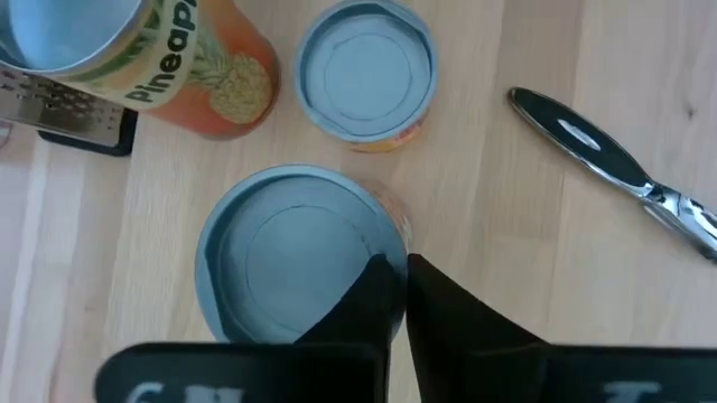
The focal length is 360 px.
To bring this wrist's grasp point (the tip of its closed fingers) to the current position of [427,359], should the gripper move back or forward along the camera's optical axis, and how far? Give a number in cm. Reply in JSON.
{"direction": "back", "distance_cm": 3.2}

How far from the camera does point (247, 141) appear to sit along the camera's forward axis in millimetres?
201

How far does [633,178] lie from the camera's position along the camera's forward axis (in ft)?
0.66

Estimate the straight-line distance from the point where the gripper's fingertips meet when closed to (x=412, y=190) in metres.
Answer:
0.09

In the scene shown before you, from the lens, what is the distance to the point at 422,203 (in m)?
0.20

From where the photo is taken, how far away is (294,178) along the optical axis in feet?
0.36

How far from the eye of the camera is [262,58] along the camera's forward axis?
0.17 meters

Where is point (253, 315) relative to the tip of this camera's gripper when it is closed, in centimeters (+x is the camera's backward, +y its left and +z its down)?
(0.0, 4.3, 1.4)

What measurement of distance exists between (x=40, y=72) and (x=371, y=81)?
11.7cm

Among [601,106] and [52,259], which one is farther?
[52,259]

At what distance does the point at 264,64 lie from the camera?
176 mm

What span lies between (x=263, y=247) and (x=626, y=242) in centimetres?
21.5

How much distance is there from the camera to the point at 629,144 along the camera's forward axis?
8.44 inches

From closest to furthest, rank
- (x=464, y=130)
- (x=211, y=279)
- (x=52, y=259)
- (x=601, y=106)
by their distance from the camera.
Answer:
1. (x=211, y=279)
2. (x=464, y=130)
3. (x=601, y=106)
4. (x=52, y=259)

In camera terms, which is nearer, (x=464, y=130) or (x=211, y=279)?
(x=211, y=279)

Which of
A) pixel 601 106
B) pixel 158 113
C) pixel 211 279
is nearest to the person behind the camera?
pixel 211 279

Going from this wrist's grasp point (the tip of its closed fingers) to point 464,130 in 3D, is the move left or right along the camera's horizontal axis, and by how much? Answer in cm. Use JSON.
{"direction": "right", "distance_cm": 4.6}

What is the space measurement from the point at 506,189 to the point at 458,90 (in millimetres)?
70

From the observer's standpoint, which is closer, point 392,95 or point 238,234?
point 238,234

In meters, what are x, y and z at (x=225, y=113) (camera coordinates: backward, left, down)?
(-0.168, 0.063, -0.043)

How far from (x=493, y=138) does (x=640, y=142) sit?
0.277 feet

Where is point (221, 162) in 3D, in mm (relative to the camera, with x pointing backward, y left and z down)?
(-202, 78, -24)

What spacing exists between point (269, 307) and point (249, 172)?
10.8cm

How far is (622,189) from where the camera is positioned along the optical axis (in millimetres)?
207

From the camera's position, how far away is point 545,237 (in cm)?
22.0

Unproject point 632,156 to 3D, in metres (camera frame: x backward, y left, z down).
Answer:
(-0.214, -0.161, -0.029)
